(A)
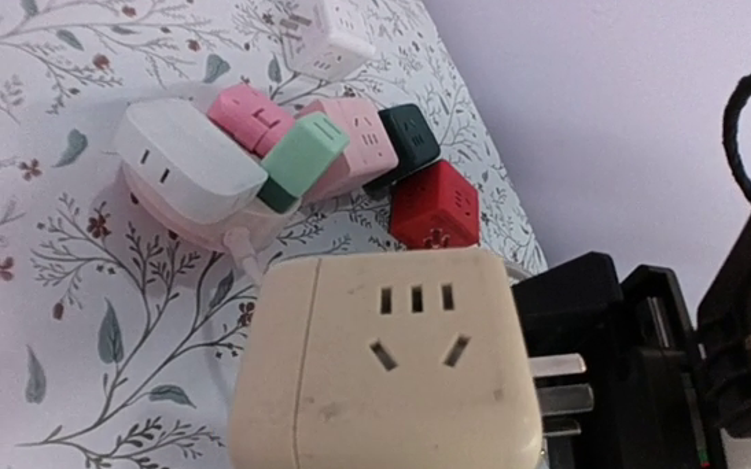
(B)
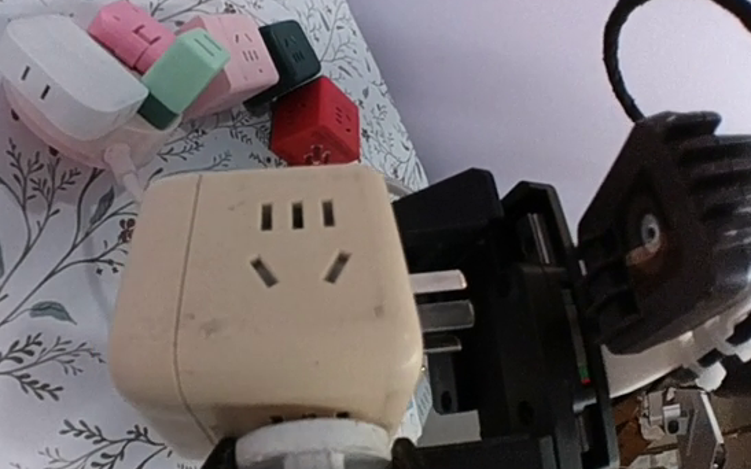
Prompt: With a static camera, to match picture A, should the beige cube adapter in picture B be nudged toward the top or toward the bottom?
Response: Toward the bottom

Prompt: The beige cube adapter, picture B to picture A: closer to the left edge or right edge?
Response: Right edge

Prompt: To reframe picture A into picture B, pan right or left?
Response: Right

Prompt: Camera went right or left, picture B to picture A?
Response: Left

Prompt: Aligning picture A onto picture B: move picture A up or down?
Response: Up

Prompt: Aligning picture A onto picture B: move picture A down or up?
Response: Up

